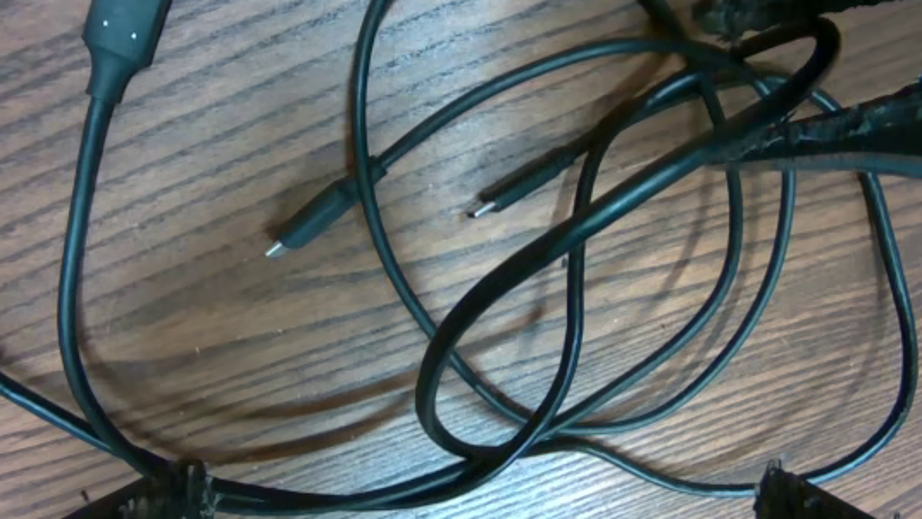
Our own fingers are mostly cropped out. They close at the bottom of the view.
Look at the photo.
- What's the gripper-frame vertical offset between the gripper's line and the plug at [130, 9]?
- up by 75 millimeters
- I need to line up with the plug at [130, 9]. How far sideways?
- left by 88 millimeters
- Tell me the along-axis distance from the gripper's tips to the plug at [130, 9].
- 82 millimeters
